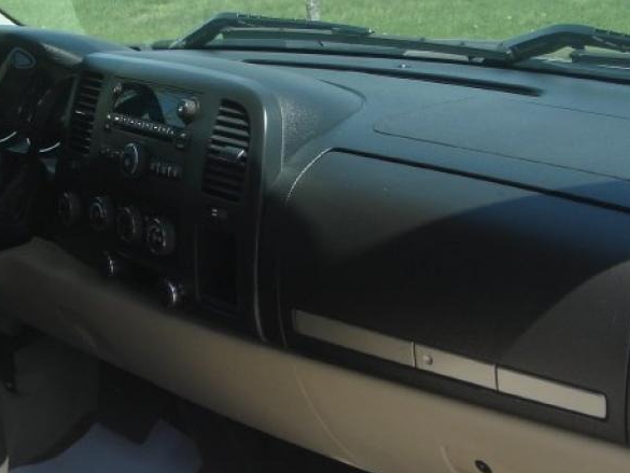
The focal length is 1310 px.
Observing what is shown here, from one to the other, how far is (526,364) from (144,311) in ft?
3.21

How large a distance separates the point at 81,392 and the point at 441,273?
168cm

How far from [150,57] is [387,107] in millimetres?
550

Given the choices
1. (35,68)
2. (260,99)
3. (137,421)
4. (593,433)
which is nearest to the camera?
(593,433)

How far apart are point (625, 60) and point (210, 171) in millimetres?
863

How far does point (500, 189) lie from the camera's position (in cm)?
213

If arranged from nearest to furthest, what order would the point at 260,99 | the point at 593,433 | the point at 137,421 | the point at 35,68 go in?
1. the point at 593,433
2. the point at 260,99
3. the point at 35,68
4. the point at 137,421

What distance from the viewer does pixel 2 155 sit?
2770 millimetres

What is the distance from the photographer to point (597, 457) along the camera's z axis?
2.03 m

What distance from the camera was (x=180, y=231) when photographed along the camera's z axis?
8.22 feet

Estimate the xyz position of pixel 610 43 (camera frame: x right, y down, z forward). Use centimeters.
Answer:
(59, -38, 267)

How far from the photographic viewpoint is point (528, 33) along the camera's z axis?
2.80 metres

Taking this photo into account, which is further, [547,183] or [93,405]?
[93,405]

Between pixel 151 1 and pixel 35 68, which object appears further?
pixel 151 1

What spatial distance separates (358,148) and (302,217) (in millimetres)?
171

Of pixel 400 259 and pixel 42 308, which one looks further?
pixel 42 308

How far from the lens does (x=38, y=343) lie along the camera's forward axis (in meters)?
3.49

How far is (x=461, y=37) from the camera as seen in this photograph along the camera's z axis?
9.60 ft

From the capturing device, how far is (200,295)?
2.53m

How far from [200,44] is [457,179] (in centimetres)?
118

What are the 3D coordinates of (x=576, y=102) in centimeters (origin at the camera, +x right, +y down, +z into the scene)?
(49, -25, 249)

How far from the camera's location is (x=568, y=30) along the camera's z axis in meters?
2.72

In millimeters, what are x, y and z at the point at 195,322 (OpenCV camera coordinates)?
(-240, 173, 2614)
